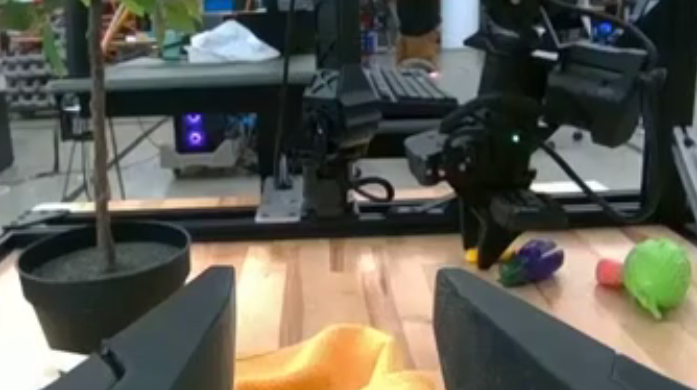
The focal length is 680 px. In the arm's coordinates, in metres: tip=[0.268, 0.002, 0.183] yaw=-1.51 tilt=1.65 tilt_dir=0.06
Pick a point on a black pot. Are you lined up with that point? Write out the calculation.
Black pot: at (90, 307)
Spot straight below the gripper: below the picture
Error right in the picture ≈ -0.147 m
Error up in the picture ≈ 0.317 m
Picture right, in the arm's axes = (cos(yaw), sin(yaw)) = (cos(-1.51), sin(-1.51)) = (0.061, -0.998)
Picture up, in the arm's axes = (-sin(yaw), cos(yaw)) = (0.998, 0.061)
Move = error right × picture right + error up × picture up = -0.147 × (0.061, -0.998) + 0.317 × (0.998, 0.061) = (0.307, 0.166) m
New position = tip + move = (0.268, 0.002) + (0.307, 0.166) = (0.575, 0.168) m
Length of the move = √(0.307² + 0.166²) = 0.349 m
Lined up (within 0.02 m)? 0.349 ≥ 0.02, so no
